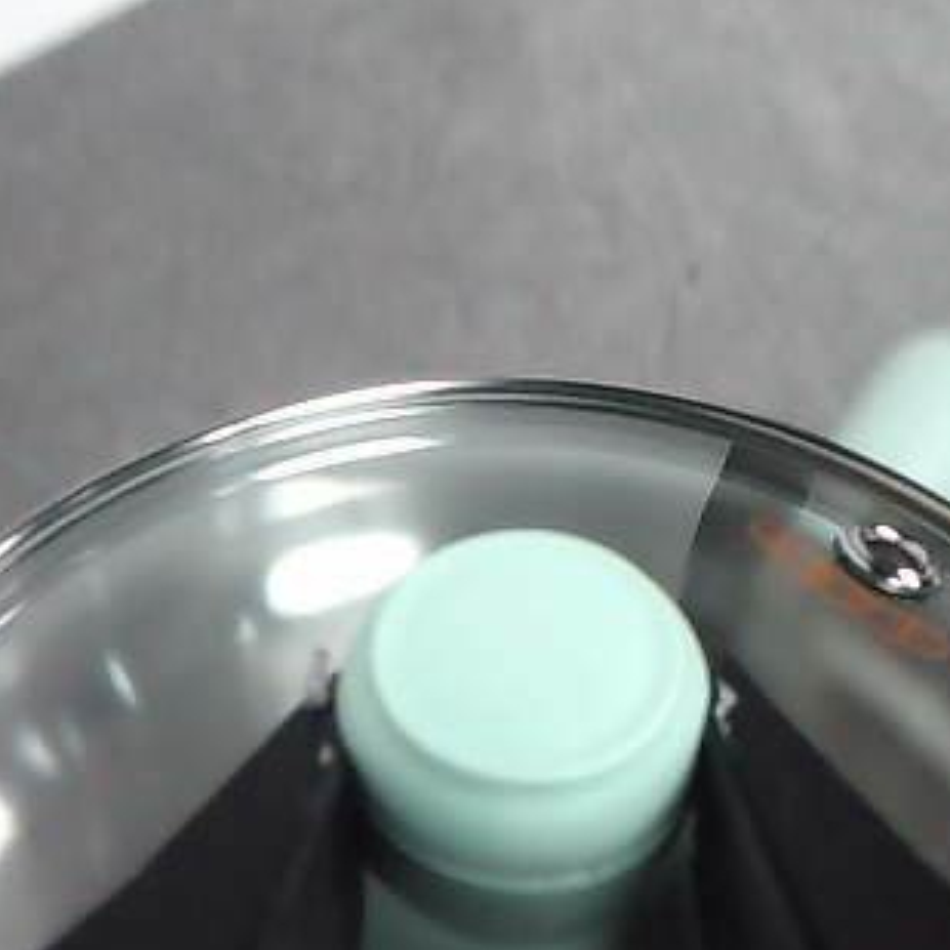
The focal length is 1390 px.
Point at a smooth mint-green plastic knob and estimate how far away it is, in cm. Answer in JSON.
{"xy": [521, 684], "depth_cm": 11.0}
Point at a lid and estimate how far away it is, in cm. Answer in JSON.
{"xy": [56, 708], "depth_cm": 16.8}
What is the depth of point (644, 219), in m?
0.500
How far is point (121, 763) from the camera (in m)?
0.168
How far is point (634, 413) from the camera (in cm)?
19.8
